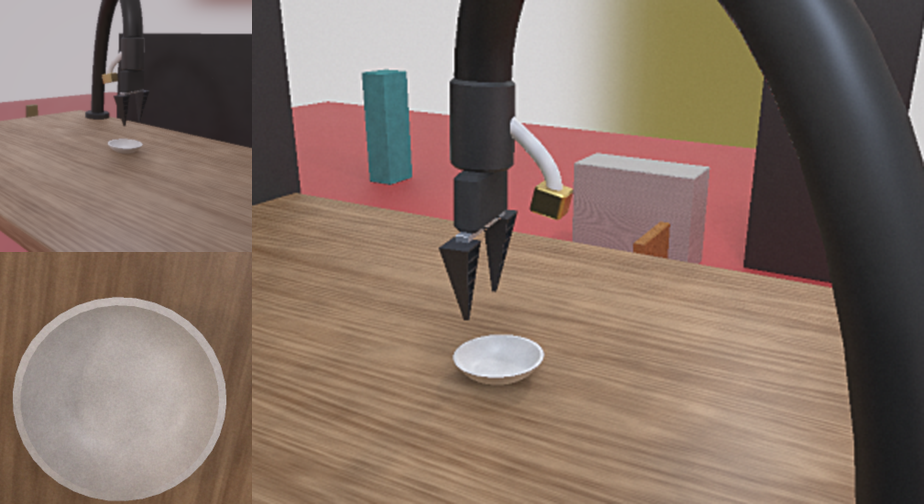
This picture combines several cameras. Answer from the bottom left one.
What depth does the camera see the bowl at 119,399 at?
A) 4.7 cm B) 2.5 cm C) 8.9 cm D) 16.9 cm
D
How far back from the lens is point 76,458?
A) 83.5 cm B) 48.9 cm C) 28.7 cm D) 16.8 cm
D
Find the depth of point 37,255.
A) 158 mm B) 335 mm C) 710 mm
A
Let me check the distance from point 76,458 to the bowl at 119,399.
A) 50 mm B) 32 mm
B
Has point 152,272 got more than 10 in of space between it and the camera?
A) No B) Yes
A
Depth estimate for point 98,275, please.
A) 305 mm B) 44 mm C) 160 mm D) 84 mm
C
